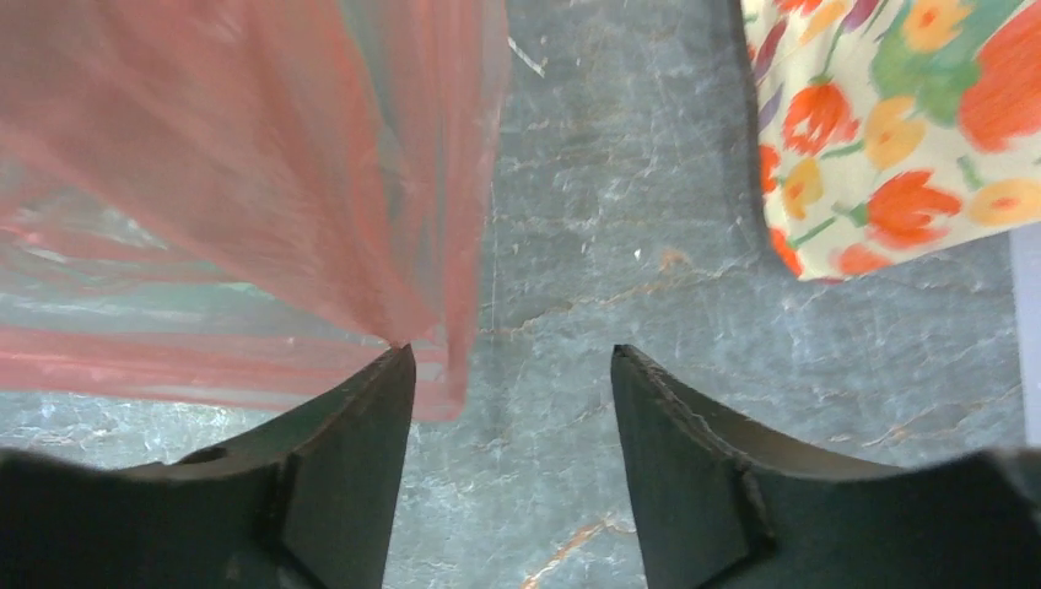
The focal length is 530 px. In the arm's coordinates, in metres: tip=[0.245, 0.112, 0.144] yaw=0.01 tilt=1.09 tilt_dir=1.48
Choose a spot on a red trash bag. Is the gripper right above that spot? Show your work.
Red trash bag: at (247, 140)
Going straight down, the gripper lands at: (468, 377)
Gap right in the image ~ -0.118 m
Gap up in the image ~ 0.119 m
Image right, in the arm's axes = (cos(yaw), sin(yaw)) = (cos(0.01), sin(0.01)) = (1.000, 0.010)
Image up, in the arm's axes = (-sin(yaw), cos(yaw)) = (-0.010, 1.000)
Move = gap right * image right + gap up * image up = -0.118 * (1.000, 0.010) + 0.119 * (-0.010, 1.000) = (-0.119, 0.118) m
Goal = tip + move = (0.245, 0.112) + (-0.119, 0.118) = (0.126, 0.230) m
Distance to move = sqrt((-0.119)**2 + 0.118**2) = 0.168 m
Lined up (within 0.02 m)? 0.168 >= 0.02, so no
